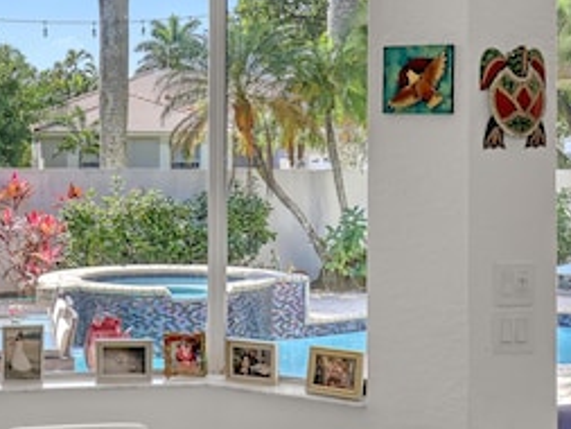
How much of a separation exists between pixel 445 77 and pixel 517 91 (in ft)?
0.67

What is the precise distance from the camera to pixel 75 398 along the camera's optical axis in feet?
11.0

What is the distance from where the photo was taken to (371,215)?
3193 millimetres

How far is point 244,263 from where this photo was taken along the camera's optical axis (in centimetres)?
355

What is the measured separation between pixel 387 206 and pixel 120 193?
0.92 meters

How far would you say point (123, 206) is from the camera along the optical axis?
11.5 ft

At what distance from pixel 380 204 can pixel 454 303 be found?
1.19 ft

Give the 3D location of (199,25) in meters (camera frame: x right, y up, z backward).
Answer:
(-0.29, 0.64, -3.50)

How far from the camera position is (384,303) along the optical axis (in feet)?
10.5

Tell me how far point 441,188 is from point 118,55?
1190mm

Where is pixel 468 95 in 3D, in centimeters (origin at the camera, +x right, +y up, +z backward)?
(52, 34, -299)

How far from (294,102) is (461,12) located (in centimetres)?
69

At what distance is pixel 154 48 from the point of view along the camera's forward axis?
3.50 metres

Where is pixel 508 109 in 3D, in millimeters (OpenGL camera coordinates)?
(632, 300, -3008)

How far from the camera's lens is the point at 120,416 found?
336 cm

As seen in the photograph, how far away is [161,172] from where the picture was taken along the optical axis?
11.6 feet

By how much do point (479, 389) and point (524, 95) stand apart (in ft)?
2.74

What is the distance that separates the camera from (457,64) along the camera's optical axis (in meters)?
3.01
